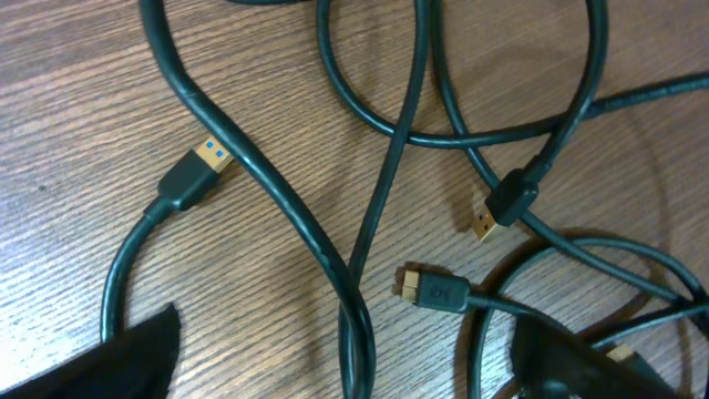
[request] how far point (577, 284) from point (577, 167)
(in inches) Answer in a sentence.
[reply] The vector from point (577, 284) to point (577, 167) has a length of 2.2 inches.
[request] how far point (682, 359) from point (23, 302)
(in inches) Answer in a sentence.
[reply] The vector from point (682, 359) to point (23, 302) has a length of 11.0 inches.
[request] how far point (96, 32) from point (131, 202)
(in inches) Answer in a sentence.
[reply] The vector from point (96, 32) to point (131, 202) has a length of 2.6 inches.
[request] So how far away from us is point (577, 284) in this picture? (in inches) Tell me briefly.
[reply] Point (577, 284) sits 6.5 inches from the camera.
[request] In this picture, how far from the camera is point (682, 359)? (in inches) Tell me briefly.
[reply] Measured from the camera, point (682, 359) is 6.7 inches away.
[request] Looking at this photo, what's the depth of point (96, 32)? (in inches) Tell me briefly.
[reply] From the lens, point (96, 32) is about 5.4 inches away.
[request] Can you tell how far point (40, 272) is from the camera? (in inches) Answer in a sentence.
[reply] From the look of it, point (40, 272) is 4.9 inches from the camera.
